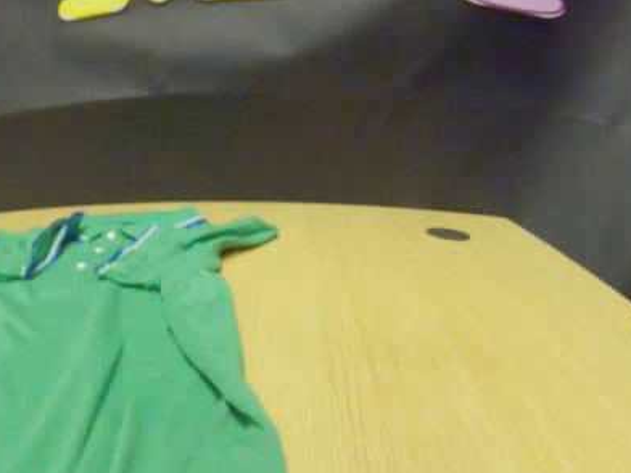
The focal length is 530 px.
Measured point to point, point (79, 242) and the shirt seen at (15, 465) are 13.8 inches apart.
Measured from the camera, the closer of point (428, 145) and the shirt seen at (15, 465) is the shirt seen at (15, 465).
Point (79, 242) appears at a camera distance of 19.7 inches.
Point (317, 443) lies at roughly 8.7 inches from the camera.
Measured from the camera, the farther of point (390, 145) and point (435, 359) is point (390, 145).
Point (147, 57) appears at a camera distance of 26.1 inches.
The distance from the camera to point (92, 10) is 25.6 inches.
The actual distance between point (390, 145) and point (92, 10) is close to 18.9 inches.
